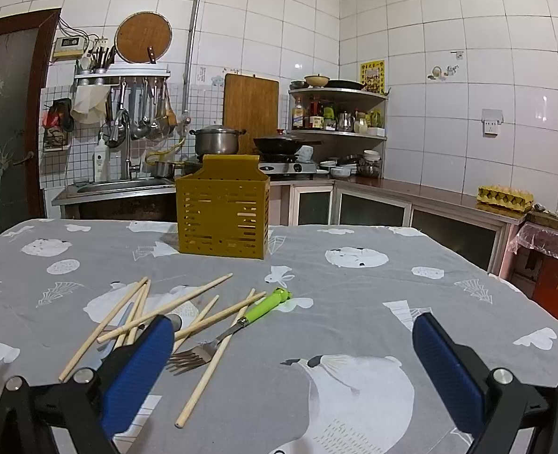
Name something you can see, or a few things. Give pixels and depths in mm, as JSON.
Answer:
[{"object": "table", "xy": [385, 298], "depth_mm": 352}, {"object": "green-handled fork", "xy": [239, 326], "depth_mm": 287}]

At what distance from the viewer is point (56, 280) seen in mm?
331

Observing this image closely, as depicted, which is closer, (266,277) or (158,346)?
(158,346)

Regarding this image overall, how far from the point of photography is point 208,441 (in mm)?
151

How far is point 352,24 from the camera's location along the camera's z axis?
2045 millimetres

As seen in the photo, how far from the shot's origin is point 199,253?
48.8 cm

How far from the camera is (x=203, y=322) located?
28.1 cm

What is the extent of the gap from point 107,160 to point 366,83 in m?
1.98

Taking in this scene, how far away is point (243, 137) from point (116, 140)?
3.051 feet

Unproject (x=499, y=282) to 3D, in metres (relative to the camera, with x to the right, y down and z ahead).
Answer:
(0.362, 0.091, 0.369)

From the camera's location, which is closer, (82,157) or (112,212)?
(112,212)

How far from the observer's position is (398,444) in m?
0.14

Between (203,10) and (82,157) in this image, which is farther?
(203,10)

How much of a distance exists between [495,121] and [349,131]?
3.440 feet

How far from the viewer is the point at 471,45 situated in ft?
4.21

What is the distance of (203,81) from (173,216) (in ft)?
3.18

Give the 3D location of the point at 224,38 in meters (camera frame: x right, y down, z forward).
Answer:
(-0.389, -1.305, 1.673)

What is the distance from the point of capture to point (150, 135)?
60.67 inches
